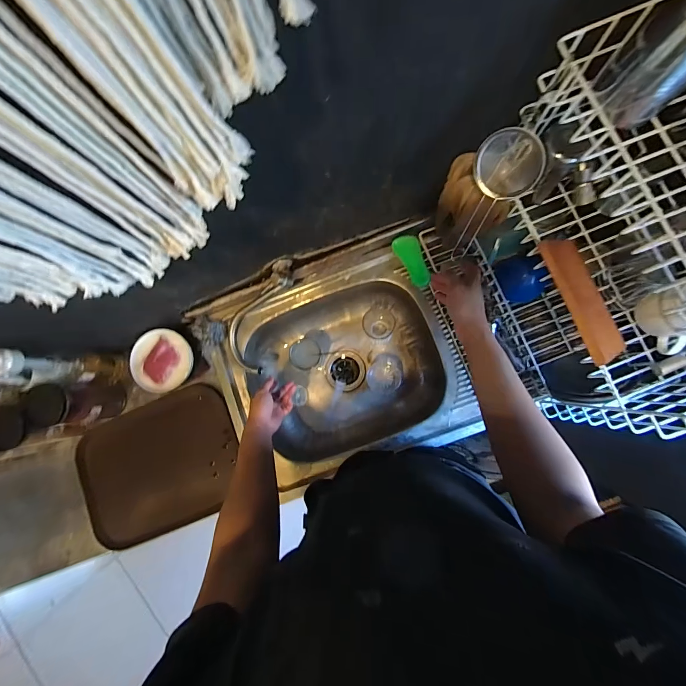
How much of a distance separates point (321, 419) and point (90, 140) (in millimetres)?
761

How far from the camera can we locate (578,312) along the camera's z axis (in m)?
0.507

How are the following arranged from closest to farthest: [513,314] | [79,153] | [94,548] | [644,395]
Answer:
[79,153] < [644,395] < [513,314] < [94,548]

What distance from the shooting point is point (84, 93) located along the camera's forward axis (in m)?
0.244

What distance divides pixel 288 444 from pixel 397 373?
0.345m

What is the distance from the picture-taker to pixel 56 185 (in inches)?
12.08

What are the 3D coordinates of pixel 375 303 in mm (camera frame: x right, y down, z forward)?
(88, -106, 930)

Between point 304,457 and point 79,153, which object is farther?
point 304,457

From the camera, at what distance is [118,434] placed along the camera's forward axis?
84.7cm

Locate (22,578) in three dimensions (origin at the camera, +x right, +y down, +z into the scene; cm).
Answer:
(-76.8, 56.3, 82.1)

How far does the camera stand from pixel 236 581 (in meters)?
0.398

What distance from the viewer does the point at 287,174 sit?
505 mm

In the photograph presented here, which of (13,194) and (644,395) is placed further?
(644,395)

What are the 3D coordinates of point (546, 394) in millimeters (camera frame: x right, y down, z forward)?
(427, 107, 720)

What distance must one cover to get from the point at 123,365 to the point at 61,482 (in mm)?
350

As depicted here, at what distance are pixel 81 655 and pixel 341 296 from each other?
197.6 centimetres

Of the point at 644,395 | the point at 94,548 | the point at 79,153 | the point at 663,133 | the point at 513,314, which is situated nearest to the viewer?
the point at 79,153

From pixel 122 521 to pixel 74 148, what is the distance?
0.923 meters

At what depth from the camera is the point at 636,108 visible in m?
0.402

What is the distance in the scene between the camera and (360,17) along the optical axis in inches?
12.33

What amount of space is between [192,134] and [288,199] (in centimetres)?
28.9

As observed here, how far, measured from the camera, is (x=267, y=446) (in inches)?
24.68

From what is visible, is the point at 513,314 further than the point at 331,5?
Yes
